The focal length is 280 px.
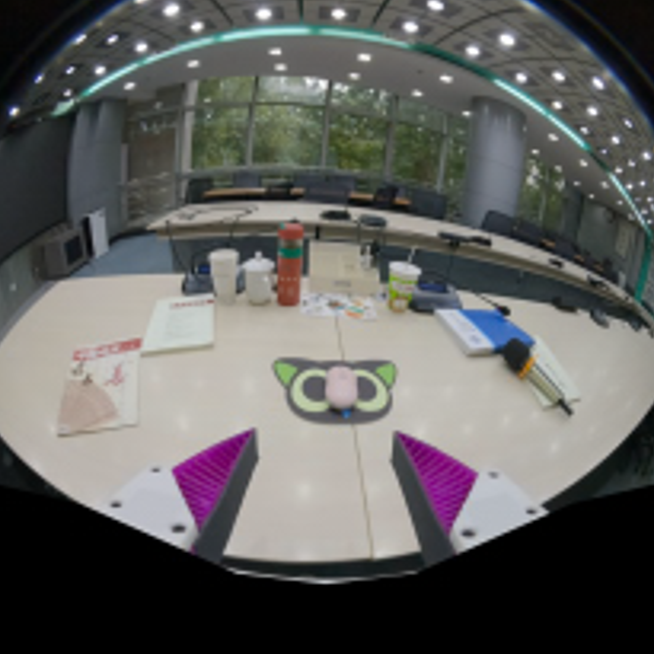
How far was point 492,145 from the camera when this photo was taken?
9.554ft

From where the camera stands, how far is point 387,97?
3920mm

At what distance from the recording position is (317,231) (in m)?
1.803

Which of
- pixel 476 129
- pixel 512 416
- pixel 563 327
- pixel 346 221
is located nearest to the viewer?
pixel 512 416

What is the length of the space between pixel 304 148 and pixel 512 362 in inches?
205.03

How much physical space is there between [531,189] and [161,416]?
814.4 cm

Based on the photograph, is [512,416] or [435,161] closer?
[512,416]

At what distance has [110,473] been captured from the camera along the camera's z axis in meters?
0.281

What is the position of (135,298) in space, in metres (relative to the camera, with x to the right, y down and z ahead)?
(-0.612, -0.094, 0.736)

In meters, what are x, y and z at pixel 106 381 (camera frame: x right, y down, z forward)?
(-0.461, 0.112, 0.437)

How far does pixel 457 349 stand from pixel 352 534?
53.4 cm

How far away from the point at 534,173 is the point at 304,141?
5811mm

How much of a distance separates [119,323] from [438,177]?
20.259ft

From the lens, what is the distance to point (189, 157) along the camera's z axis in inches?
159.59

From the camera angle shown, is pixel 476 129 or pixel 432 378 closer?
pixel 432 378

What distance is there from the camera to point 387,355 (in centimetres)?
61.8

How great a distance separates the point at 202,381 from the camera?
19.47 inches

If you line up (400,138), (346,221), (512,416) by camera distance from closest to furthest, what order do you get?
(512,416)
(346,221)
(400,138)

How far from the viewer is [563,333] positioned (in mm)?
841

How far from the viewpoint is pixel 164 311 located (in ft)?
2.210

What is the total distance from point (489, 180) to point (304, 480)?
451.4 centimetres

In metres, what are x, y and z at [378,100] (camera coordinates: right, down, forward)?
(0.992, -4.396, 3.966)

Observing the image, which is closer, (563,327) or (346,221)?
(563,327)
